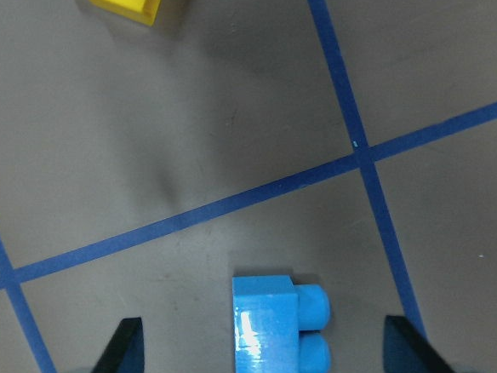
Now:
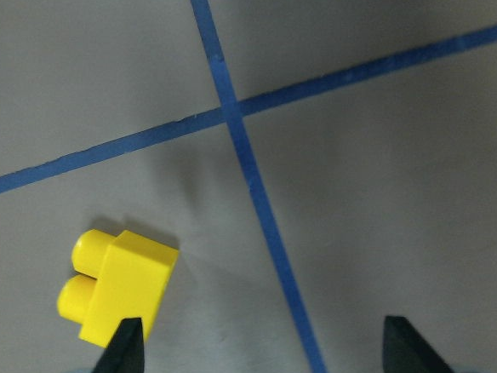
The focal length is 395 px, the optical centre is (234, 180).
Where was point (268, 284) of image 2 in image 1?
out of view
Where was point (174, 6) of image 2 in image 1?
out of view
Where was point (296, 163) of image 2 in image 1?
out of view
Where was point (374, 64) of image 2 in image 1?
out of view
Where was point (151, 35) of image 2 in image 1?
out of view
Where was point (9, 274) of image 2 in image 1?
out of view
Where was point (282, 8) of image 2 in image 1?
out of view
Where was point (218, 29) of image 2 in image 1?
out of view
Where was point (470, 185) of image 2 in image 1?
out of view
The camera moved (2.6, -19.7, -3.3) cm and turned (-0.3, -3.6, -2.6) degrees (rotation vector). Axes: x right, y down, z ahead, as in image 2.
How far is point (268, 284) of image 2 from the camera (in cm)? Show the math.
Match in image 1: out of view, so can't triangulate
Depth ≈ 25.3 cm
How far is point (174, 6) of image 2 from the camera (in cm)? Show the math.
Match in image 1: out of view, so can't triangulate
Depth ≈ 22.8 cm
